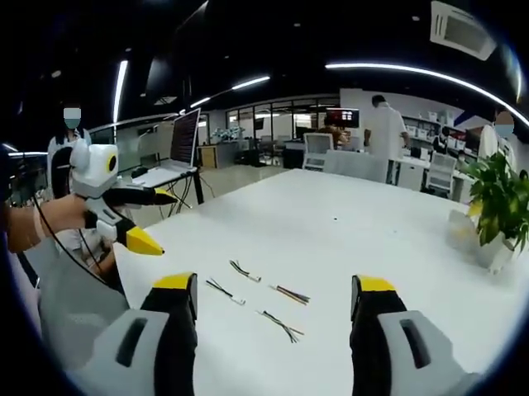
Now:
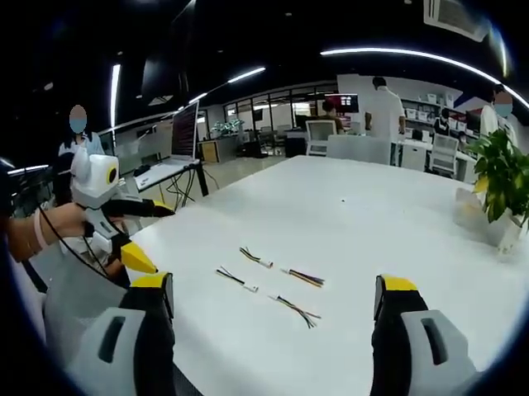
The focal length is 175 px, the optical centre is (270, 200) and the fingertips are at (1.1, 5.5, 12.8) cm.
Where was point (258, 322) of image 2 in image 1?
[243, 335]
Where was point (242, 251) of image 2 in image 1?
[232, 264]
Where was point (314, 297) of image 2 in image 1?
[299, 314]
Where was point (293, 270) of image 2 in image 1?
[280, 287]
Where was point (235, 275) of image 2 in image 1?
[224, 287]
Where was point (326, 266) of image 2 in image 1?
[312, 283]
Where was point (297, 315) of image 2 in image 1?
[281, 330]
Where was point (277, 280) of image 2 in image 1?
[264, 295]
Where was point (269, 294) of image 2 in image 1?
[255, 309]
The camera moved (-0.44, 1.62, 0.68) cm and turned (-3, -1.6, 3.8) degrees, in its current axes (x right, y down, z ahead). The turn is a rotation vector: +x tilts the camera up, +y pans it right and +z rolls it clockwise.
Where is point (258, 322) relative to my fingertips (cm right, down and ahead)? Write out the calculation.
Same point in image 1: (243, 335)
Lens distortion: too large to triangulate
Depth ≈ 21.2 cm
Right of the camera ≈ -1.8 cm
Down from the camera ≈ 18.2 cm
From the fingertips = (right, down, depth) - fingertips = (-1.8, 18.2, 21.2) - (1.1, 5.5, 12.8) = (-2.9, 12.7, 8.4) cm
Would closing now pinch that exact spot? no
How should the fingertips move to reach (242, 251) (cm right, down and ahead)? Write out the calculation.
Same point in image 1: (232, 264)
Lens distortion: small
Without the rotation = (232, 264) rotated by (3, 1.6, -3.8) degrees = (242, 256)
Parallax in y = 256 - 251 = 5 px, too small to triangulate
Depth ≈ 36.9 cm
Right of the camera ≈ -6.2 cm
Down from the camera ≈ 11.1 cm
From the fingertips = (right, down, depth) - fingertips = (-6.2, 11.1, 36.9) - (1.1, 5.5, 12.8) = (-7.3, 5.6, 24.1) cm
Would closing now pinch that exact spot? no
